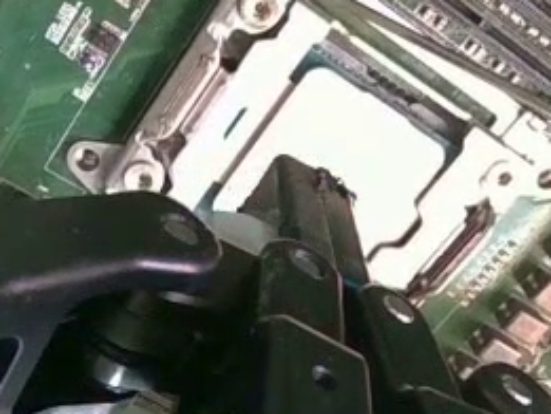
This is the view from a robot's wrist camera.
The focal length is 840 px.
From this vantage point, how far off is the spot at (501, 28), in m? 0.188
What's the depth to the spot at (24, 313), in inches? 3.5
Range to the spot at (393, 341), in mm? 118
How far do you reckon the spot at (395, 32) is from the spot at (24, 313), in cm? 12.4
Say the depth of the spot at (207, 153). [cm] 19.1
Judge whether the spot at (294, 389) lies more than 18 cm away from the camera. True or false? false
